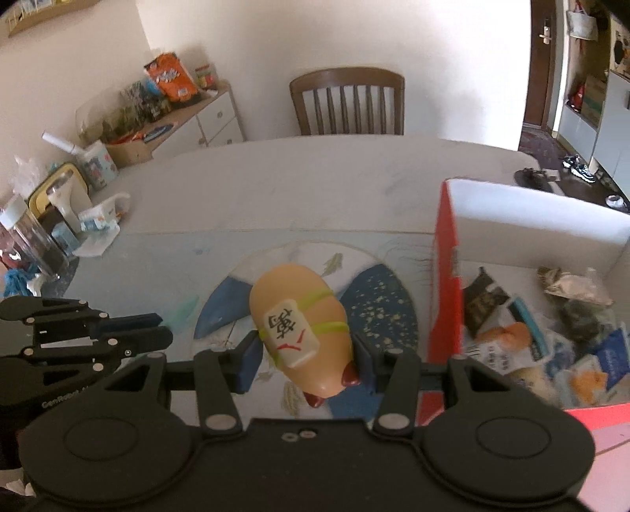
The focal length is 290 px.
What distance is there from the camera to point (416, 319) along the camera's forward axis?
28.4 cm

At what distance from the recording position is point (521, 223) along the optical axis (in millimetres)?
250

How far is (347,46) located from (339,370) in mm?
1193

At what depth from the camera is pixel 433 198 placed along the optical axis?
40.1cm

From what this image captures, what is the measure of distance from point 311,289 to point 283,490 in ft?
0.33

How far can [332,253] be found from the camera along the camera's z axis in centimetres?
36.4

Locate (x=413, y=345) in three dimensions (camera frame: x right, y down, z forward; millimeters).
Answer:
(103, 75, 266)

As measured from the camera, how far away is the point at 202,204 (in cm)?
49.3

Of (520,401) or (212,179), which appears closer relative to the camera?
(520,401)

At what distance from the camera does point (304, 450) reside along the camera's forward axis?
4.8cm

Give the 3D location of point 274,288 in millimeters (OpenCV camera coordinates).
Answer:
(-16, 9, 137)

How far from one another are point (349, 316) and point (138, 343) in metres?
0.20

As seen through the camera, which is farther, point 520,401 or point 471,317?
point 471,317

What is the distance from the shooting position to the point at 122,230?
501 millimetres

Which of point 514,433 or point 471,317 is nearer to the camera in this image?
point 514,433

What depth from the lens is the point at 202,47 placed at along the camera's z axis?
0.94 metres

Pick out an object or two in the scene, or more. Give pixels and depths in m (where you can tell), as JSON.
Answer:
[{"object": "peach egg-shaped toy", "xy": [299, 315], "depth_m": 0.125}, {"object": "green strip", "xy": [185, 311], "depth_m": 0.340}, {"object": "open red box", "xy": [445, 284]}]

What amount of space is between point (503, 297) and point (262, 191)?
1.293ft
